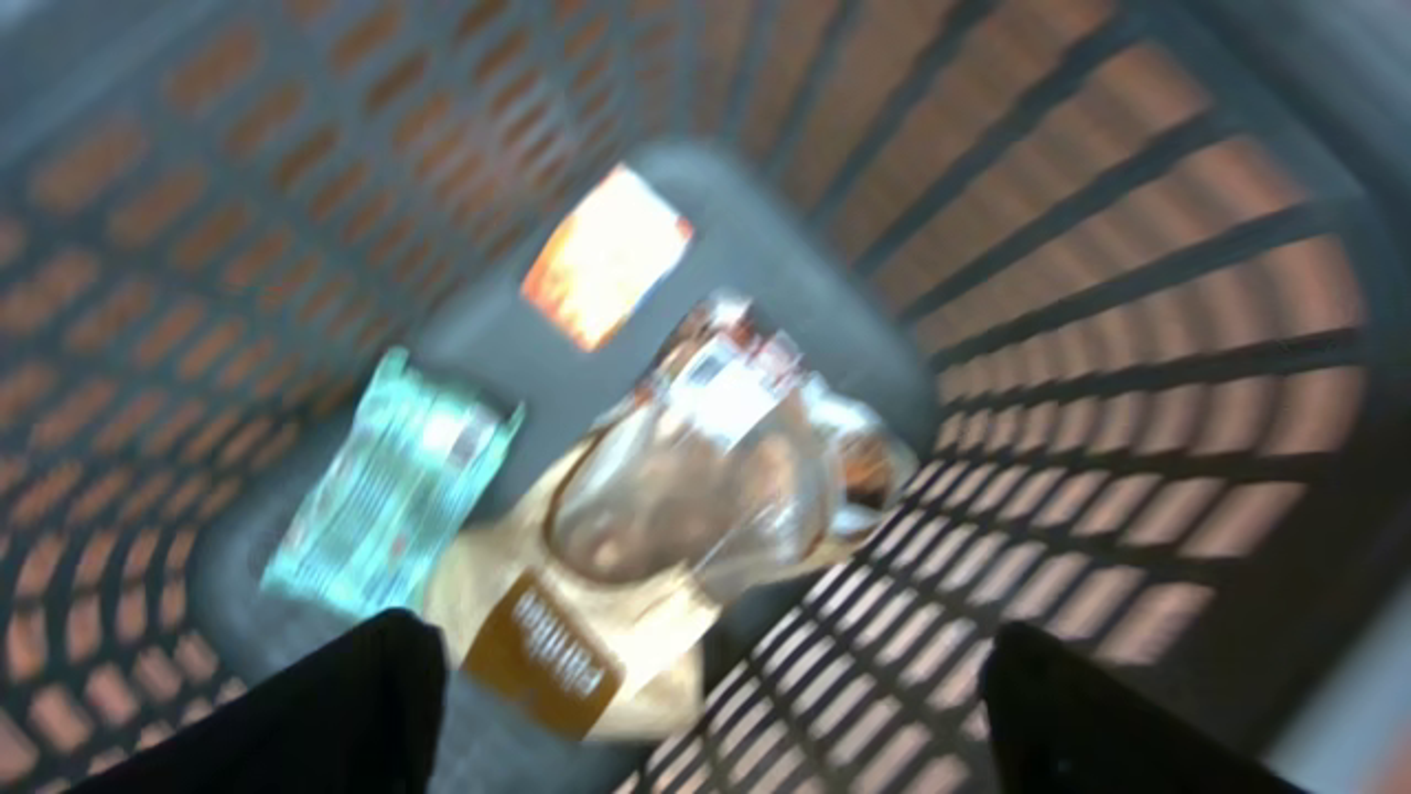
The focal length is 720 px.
the teal packet at [389, 503] width estimate (cm) = 6.7
the teal packet at [389, 503] depth (cm) = 34.1
est. length of the teal packet at [389, 503] (cm) = 11.6
